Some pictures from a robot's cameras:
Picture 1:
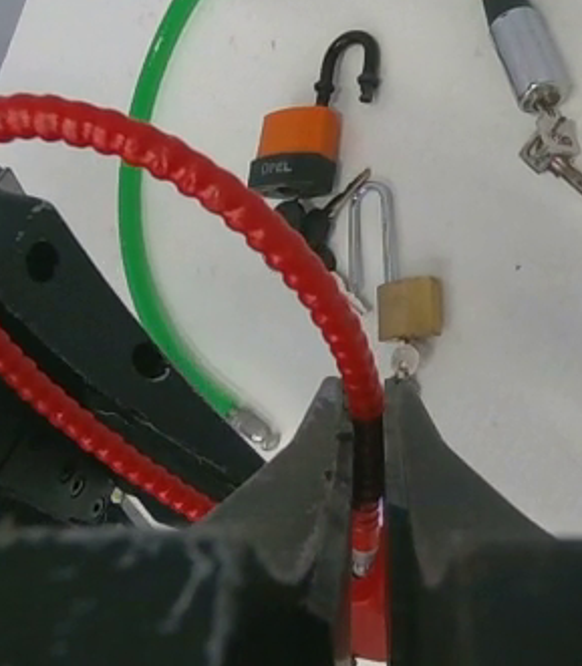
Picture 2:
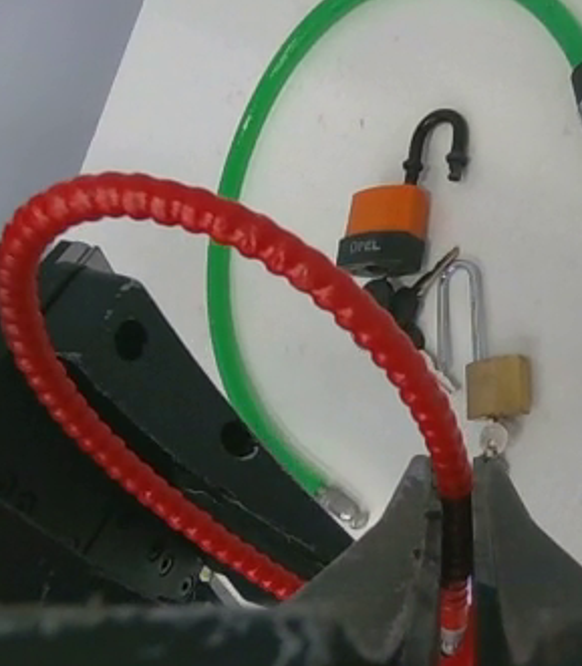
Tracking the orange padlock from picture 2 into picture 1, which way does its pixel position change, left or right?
Left
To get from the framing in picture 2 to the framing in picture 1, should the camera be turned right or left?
Right
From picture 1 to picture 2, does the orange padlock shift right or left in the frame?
Right
